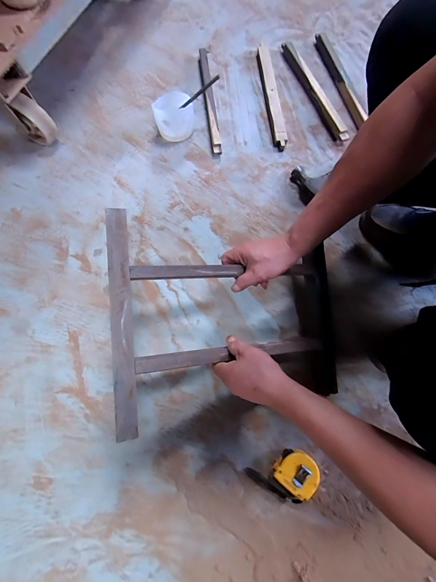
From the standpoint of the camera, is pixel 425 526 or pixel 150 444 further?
pixel 150 444

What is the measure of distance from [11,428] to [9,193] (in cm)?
54.2

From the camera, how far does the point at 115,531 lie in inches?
19.54

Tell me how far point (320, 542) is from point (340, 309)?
1.326 ft

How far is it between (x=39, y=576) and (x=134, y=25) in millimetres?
1365

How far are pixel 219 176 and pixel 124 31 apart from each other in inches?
24.23

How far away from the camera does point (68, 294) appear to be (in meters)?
0.591

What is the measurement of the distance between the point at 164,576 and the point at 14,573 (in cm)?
25.8

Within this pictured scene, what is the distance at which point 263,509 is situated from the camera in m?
0.508

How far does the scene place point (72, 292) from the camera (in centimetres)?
59.3

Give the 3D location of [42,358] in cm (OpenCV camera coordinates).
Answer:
(-36.4, 13.8, 55.7)

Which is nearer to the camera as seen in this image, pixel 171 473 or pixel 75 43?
pixel 171 473

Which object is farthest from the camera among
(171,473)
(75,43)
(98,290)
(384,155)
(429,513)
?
(75,43)

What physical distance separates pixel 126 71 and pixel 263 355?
0.887m

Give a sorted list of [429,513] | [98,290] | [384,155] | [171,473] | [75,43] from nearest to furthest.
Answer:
1. [429,513]
2. [384,155]
3. [171,473]
4. [98,290]
5. [75,43]

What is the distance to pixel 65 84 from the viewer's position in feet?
2.383

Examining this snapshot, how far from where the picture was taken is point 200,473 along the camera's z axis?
0.520 meters

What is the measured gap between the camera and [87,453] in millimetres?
522

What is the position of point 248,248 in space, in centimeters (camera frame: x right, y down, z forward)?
(4.7, -7.1, 43.9)

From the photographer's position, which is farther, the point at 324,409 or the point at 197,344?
the point at 197,344

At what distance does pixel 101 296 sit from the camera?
0.593m

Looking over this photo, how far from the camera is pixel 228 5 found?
2.661 feet

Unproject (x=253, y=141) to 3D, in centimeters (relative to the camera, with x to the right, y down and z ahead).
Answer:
(8.9, -38.7, 69.0)
